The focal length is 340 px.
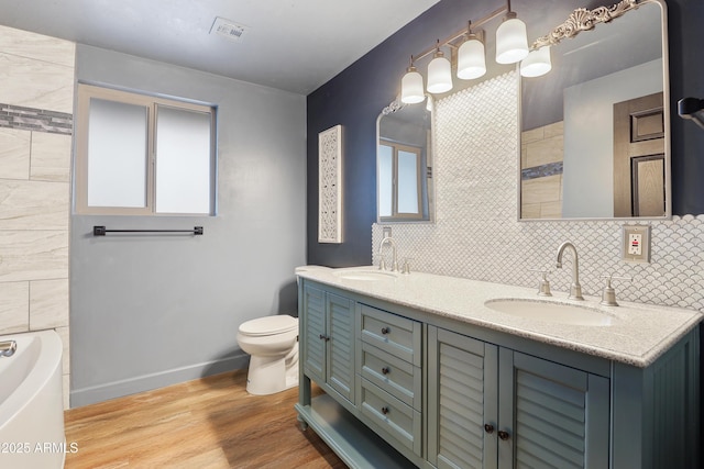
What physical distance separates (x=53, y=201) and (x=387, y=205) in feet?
6.94

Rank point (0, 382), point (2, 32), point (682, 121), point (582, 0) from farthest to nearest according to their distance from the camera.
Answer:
point (2, 32) → point (0, 382) → point (582, 0) → point (682, 121)

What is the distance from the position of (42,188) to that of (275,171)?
1.55m

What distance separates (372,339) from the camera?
57.2 inches

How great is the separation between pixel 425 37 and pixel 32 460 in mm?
2597

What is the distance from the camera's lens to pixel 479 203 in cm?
168

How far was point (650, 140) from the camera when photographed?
1147 millimetres

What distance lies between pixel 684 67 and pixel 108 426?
316 centimetres

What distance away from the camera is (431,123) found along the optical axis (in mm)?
1911

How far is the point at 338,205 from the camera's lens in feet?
8.69

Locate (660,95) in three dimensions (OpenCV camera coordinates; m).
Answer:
(1.02, -0.46, 1.13)

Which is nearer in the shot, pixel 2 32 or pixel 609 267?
pixel 609 267

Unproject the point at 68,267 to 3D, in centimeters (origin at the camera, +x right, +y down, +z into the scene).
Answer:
(-183, 21, 220)

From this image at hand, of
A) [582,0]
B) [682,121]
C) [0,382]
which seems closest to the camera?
[682,121]

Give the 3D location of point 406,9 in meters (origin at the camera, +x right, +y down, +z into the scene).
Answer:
(0.31, -1.28, 1.93)

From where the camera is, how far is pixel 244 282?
2.84 metres

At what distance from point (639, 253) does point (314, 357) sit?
1535 mm

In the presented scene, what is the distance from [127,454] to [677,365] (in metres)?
2.34

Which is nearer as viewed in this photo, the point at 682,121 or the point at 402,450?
the point at 682,121

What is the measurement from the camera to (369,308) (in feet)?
4.81

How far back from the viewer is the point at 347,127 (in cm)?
261

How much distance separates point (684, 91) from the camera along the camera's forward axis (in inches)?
42.9

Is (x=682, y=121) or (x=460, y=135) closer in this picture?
(x=682, y=121)
